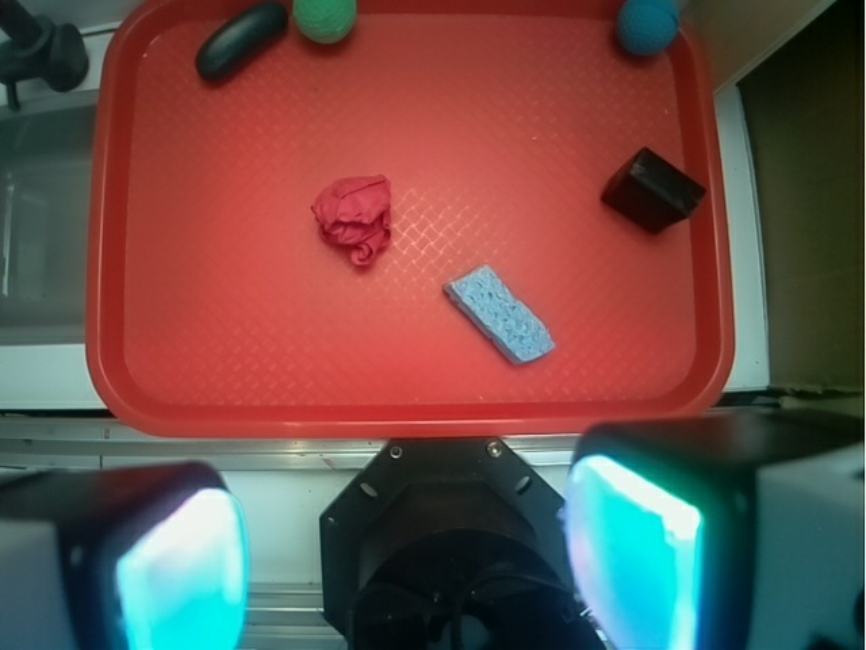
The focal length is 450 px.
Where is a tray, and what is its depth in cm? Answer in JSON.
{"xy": [269, 339], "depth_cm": 28.3}
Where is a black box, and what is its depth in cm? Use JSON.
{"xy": [654, 188], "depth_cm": 25.4}
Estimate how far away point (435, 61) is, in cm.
29.5
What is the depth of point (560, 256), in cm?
29.4
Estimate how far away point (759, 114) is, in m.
0.293
